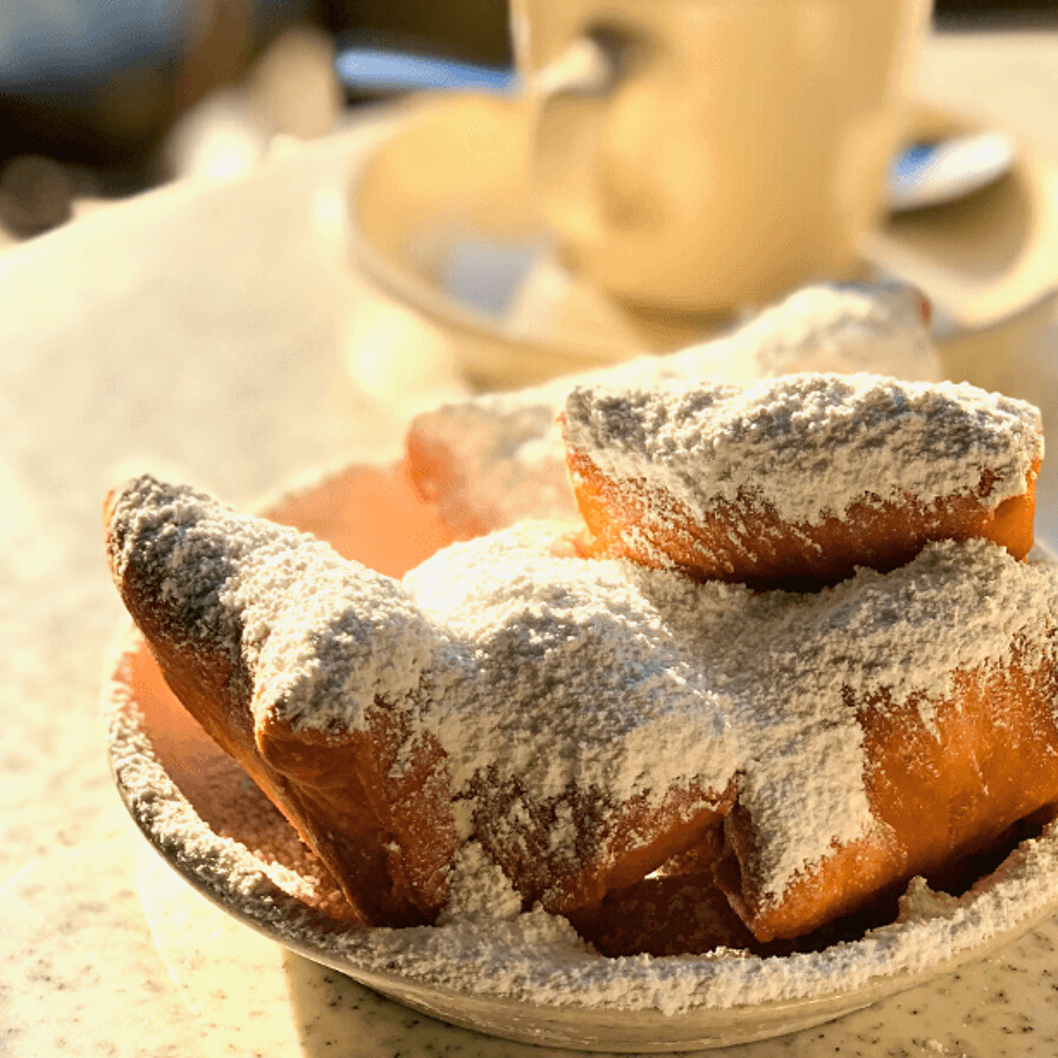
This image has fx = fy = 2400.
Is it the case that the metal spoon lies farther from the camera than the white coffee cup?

yes

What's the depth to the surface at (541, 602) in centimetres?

29.8 cm

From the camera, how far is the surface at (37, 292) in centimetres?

51.3 cm

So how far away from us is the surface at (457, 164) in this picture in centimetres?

56.2 cm

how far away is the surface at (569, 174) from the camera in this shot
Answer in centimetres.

49.3 cm

